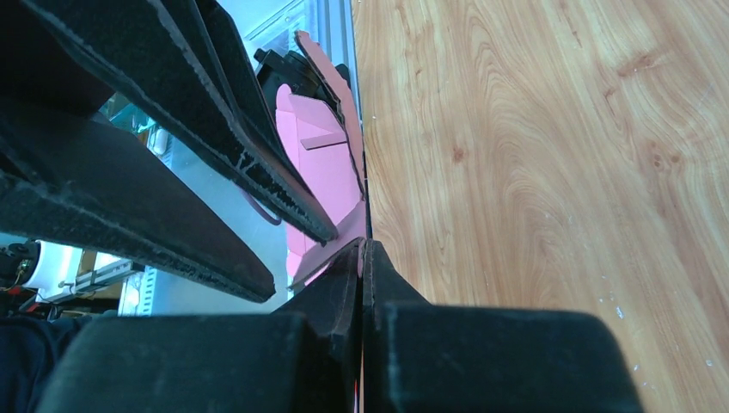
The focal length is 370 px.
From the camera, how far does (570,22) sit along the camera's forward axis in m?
0.359

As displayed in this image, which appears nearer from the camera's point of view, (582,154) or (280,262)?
(582,154)

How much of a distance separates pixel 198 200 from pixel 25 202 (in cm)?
4.6

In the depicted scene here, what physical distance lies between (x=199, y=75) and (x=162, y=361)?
0.180ft

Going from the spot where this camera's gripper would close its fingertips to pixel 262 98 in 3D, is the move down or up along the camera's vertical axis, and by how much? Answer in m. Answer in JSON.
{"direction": "up", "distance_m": 0.050}

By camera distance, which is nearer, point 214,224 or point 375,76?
point 214,224

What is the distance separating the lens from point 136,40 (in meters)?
0.061

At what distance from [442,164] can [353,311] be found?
338mm

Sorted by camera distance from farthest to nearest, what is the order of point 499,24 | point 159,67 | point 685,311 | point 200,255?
point 499,24
point 685,311
point 200,255
point 159,67

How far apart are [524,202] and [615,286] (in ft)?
0.320

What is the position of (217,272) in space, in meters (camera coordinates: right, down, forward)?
(-0.035, 0.017, 0.091)

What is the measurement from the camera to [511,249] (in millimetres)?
332

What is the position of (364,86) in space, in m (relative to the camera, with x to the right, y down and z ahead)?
(0.006, -0.159, 0.499)

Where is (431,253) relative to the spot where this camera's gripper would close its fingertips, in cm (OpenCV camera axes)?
(7.8, 3.2, 22.7)

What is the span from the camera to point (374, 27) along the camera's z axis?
1.709 ft

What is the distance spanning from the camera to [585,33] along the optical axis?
1.137ft

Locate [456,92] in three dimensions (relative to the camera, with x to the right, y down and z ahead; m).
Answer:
(0.107, -0.125, 0.413)

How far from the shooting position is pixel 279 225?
513 millimetres

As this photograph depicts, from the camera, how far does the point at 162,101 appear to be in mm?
67

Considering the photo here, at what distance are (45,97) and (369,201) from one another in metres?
0.360

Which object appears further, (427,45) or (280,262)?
(280,262)

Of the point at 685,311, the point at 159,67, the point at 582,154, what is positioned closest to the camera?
the point at 159,67

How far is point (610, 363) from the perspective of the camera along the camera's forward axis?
0.031 meters

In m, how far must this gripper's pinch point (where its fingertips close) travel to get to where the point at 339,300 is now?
0.065

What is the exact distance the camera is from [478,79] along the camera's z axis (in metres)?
0.401

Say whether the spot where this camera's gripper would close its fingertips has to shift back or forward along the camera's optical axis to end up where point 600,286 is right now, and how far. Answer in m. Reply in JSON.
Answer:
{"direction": "forward", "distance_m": 0.137}

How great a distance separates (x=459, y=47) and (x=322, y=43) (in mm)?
239
